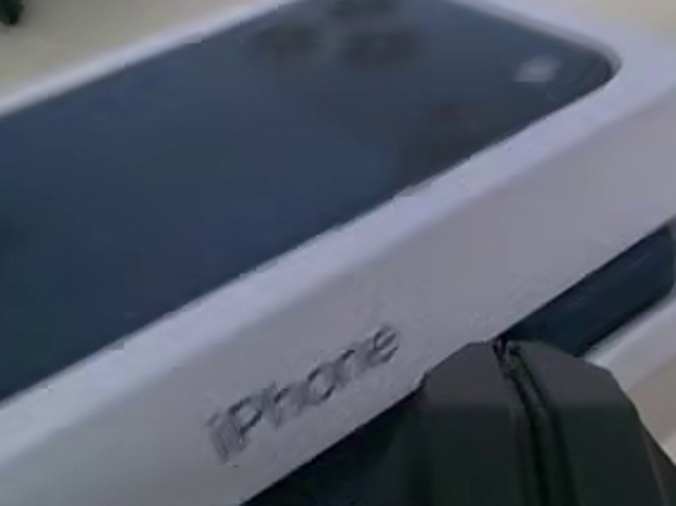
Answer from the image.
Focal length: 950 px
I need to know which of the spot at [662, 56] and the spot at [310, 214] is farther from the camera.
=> The spot at [662, 56]
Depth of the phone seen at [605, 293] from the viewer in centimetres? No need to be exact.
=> Approx. 13 centimetres
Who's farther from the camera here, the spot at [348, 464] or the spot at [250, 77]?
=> The spot at [250, 77]
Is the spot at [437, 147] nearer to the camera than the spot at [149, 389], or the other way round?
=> The spot at [149, 389]
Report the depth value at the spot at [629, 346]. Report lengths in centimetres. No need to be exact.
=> Approx. 13 centimetres
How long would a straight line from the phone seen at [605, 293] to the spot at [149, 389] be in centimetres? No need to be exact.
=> Approx. 7 centimetres
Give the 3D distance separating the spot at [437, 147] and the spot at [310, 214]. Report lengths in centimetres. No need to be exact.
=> Approx. 2 centimetres
